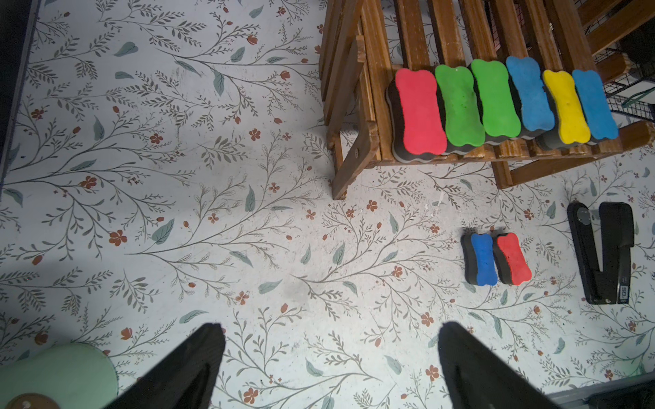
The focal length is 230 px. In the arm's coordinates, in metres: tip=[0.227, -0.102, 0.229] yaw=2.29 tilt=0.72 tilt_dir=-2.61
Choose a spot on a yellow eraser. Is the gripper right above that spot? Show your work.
Yellow eraser: at (560, 84)
Going straight down, the gripper lands at: (299, 285)
Gap right in the image ≈ 0.228 m
Gap up in the image ≈ 0.179 m
Image right, in the arm's axes = (cos(yaw), sin(yaw)) = (cos(2.29), sin(2.29)) = (-0.659, 0.752)
Image up, in the arm's axes = (-sin(yaw), cos(yaw)) = (-0.752, -0.659)
Move = gap right * image right + gap up * image up = 0.228 * (-0.659, 0.752) + 0.179 * (-0.752, -0.659) = (-0.285, 0.053) m
Target = tip + move = (0.227, -0.102) + (-0.285, 0.053) = (-0.058, -0.049) m
Length of the move = sqrt((-0.285)^2 + 0.053^2) = 0.290 m
Lined up (within 0.02 m)? 0.290 >= 0.02, so no
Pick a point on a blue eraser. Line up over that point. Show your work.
Blue eraser: at (537, 117)
Going straight down, the gripper lands at: (299, 285)
Gap right in the image ≈ 0.198 m
Gap up in the image ≈ 0.146 m
Image right, in the arm's axes = (cos(yaw), sin(yaw)) = (cos(2.29), sin(2.29)) = (-0.659, 0.752)
Image up, in the arm's axes = (-sin(yaw), cos(yaw)) = (-0.752, -0.659)
Move = gap right * image right + gap up * image up = 0.198 * (-0.659, 0.752) + 0.146 * (-0.752, -0.659) = (-0.240, 0.053) m
Target = tip + move = (0.227, -0.102) + (-0.240, 0.053) = (-0.013, -0.049) m
Length of the move = sqrt((-0.240)^2 + 0.053^2) = 0.246 m
Lined up before moving (within 0.02 m)? 0.246 >= 0.02, so no
